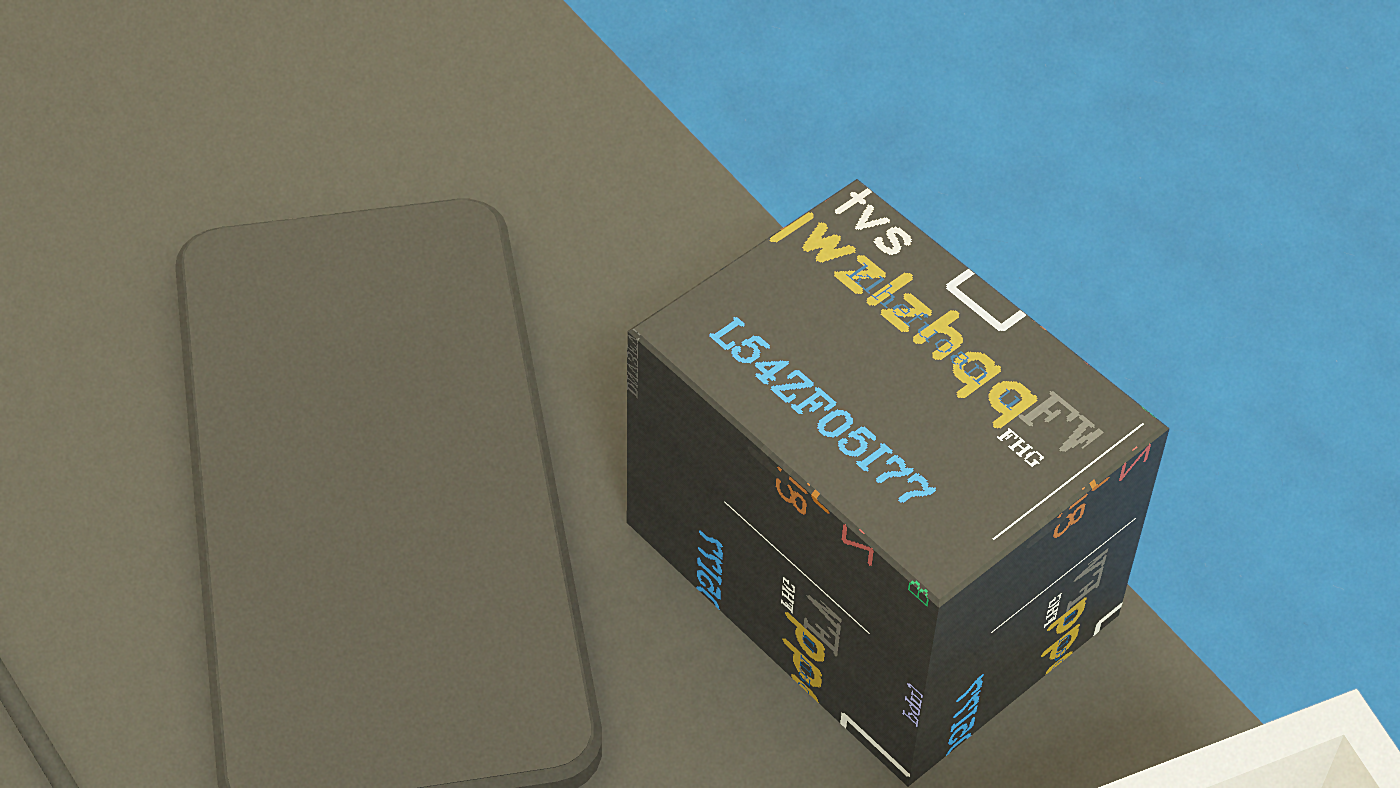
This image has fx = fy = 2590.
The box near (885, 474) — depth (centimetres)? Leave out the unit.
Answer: 44
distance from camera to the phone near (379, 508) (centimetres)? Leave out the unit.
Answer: 50
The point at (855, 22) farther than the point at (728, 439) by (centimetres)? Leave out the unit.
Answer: 125
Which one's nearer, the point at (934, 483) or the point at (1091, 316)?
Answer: point at (934, 483)
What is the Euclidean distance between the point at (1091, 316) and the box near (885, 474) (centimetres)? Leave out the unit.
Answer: 113
